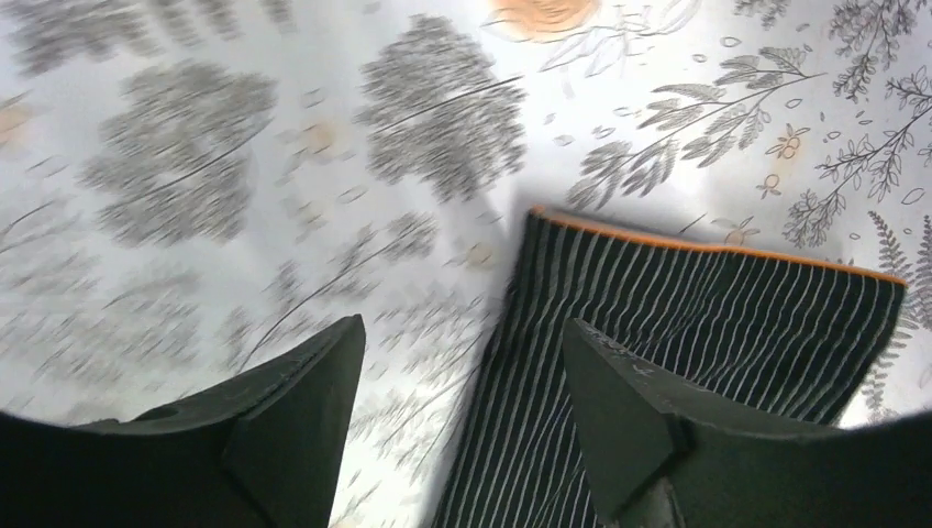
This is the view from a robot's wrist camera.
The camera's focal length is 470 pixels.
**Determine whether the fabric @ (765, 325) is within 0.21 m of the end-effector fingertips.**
Yep.

